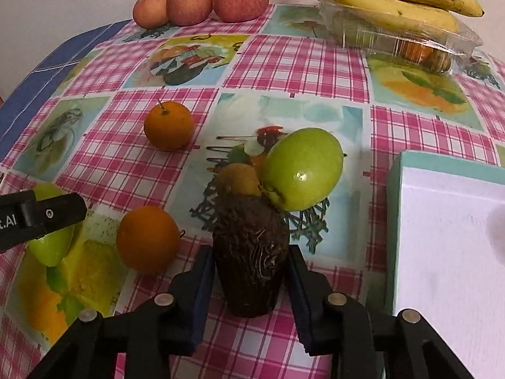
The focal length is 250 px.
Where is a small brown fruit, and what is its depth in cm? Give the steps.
Location: (238, 179)
Edges: (216, 174), (259, 182)
Apparent span = sqrt((259 - 216)**2 + (182 - 174)**2) = 44 px
Real span ~ 2.4 cm
Distance from the camera = focal length * real span / apparent span = 250 * 2.4 / 44 = 13.6 cm
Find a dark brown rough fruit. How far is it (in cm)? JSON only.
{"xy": [251, 258], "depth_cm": 10.2}
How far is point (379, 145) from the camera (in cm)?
15.4
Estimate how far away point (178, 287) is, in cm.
8.4
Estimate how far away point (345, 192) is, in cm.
14.2
